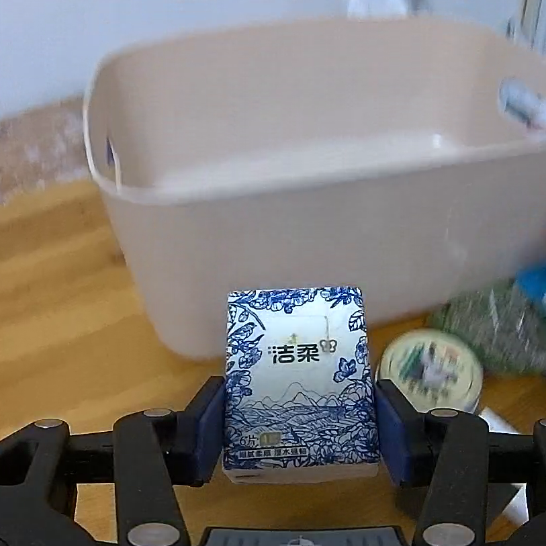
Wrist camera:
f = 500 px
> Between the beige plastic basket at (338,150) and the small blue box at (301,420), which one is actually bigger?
The beige plastic basket
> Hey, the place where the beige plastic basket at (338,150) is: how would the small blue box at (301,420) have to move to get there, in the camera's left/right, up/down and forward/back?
31 mm to the right; 144 mm up; 279 mm forward
